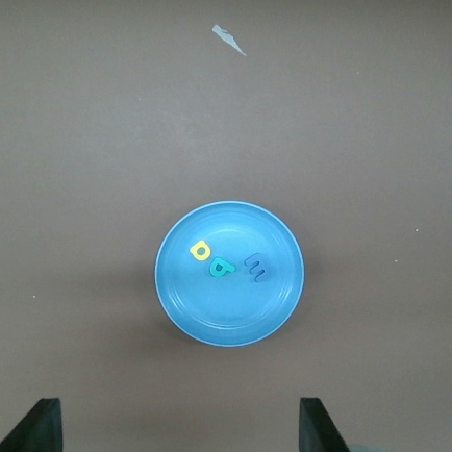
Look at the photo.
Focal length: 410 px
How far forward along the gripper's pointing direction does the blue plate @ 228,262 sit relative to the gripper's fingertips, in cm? About 38.7 centimetres, forward only.
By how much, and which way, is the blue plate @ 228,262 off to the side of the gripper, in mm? Around 38 millimetres right.
